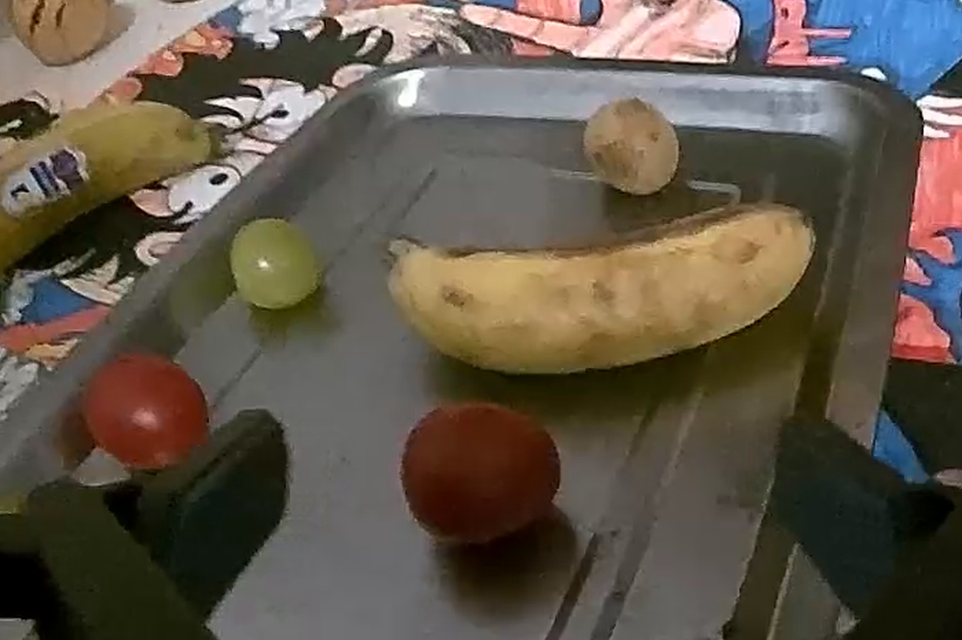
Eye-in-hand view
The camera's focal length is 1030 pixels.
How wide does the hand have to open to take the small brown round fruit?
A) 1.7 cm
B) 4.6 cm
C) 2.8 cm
C)
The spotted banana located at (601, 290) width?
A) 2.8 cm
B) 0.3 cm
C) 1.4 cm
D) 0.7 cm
A)
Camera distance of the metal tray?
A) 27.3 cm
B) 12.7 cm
A)
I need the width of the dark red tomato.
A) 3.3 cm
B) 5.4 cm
A)
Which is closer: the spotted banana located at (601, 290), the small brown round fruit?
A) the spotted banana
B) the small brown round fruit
A)
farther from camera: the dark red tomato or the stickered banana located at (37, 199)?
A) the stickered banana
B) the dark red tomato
A)
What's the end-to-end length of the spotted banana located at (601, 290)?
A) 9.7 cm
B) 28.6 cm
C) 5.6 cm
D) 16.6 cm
A)
